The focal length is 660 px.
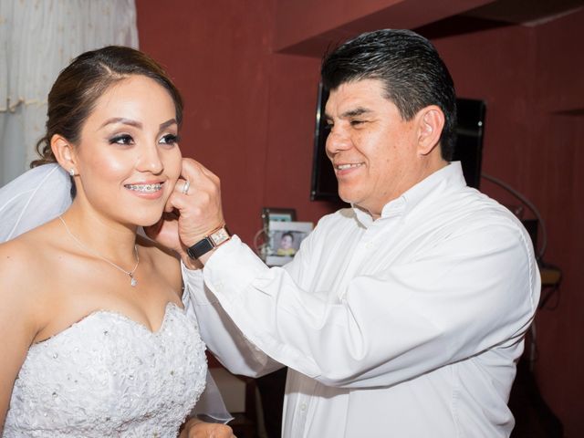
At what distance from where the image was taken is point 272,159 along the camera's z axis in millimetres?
4195

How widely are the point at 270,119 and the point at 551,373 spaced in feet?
9.11

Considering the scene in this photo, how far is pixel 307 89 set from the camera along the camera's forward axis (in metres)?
4.25

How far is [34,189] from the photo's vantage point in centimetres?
177

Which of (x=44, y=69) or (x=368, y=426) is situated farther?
(x=44, y=69)

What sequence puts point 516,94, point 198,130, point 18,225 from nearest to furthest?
point 18,225 → point 198,130 → point 516,94

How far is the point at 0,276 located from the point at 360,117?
964 mm

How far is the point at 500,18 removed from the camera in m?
4.68

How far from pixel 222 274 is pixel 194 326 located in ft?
1.26

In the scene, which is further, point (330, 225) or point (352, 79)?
point (330, 225)

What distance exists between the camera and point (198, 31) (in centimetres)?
396

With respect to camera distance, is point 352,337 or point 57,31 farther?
point 57,31

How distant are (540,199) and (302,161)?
1890 millimetres

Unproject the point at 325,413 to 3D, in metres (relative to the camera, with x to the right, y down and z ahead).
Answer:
(0.08, 0.49, 1.67)

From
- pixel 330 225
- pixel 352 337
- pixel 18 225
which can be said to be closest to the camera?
pixel 352 337

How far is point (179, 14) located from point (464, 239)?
288 cm

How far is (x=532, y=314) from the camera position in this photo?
5.37ft

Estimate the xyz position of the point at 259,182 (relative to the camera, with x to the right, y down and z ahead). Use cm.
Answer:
(-20, -23, 417)

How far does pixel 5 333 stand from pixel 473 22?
407 cm

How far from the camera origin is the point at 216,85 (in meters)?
4.02

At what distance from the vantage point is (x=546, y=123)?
4.86 metres

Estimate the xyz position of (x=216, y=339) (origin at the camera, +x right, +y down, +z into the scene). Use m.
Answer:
(-0.22, 0.35, 1.90)

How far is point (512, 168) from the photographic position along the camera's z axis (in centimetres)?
491
